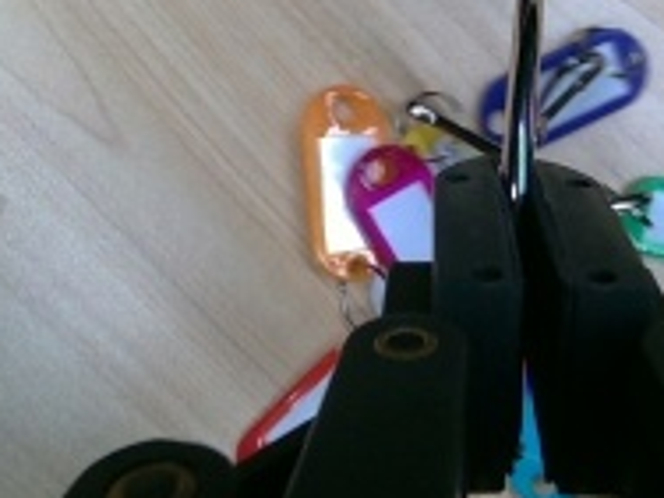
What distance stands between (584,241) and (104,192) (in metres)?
0.135

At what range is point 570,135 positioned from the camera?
198 mm

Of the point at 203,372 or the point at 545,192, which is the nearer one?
the point at 545,192

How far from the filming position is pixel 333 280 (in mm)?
200

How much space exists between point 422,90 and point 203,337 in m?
0.083

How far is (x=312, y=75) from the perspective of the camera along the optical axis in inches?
7.49

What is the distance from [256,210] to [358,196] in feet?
0.084

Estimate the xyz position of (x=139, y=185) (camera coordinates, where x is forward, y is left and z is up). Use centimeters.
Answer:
(19.2, 4.5, 1.6)

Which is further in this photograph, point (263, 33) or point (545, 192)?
point (263, 33)

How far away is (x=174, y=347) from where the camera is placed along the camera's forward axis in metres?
0.200

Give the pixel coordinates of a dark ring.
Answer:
[531,65]

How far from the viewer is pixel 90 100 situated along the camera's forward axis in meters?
0.188

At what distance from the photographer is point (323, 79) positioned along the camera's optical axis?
0.626ft

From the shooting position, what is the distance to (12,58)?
0.608ft

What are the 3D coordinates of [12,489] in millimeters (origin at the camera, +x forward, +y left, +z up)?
(204, 76, -58)

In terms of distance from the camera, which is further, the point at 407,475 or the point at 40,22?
the point at 40,22

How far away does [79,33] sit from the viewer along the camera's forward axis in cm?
18.5

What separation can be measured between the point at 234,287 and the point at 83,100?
57 mm
